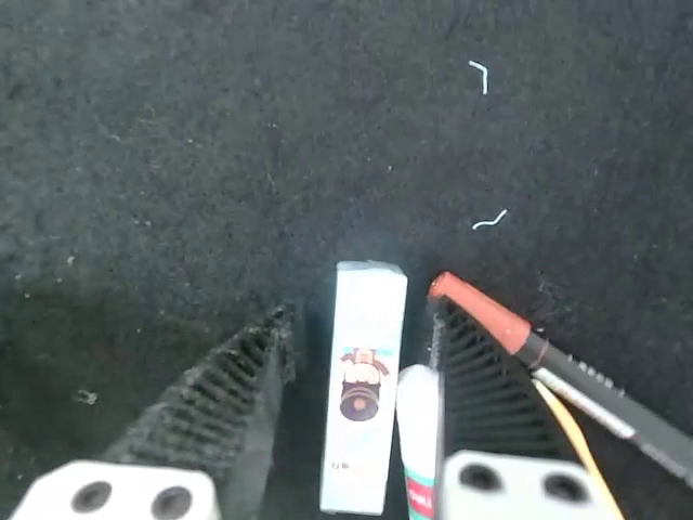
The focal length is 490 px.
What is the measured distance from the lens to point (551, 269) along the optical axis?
0.124m

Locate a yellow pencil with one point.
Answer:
[574,434]

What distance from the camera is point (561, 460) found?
0.257 ft

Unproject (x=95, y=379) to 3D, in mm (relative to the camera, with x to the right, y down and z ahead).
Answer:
(-63, 33, 128)

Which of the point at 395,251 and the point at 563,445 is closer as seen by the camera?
the point at 563,445

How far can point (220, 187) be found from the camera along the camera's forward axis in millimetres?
121

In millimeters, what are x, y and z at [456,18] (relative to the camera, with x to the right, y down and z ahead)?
(27, -54, 114)

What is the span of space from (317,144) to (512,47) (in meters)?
0.051

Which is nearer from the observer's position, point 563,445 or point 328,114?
point 563,445

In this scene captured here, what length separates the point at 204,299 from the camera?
125mm

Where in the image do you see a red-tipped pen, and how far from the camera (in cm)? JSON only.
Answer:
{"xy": [487, 314], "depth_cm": 12.0}

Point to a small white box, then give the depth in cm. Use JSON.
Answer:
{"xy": [363, 379], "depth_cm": 11.5}

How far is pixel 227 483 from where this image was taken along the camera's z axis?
0.297 feet

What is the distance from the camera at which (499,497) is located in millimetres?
69

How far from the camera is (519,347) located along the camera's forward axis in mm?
120

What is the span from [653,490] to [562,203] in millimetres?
84

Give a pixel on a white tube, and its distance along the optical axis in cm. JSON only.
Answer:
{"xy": [417, 434], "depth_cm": 11.6}

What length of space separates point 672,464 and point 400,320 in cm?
8.1

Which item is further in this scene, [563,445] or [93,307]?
[93,307]

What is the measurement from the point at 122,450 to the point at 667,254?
0.132 meters

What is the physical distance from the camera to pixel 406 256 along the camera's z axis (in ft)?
0.405
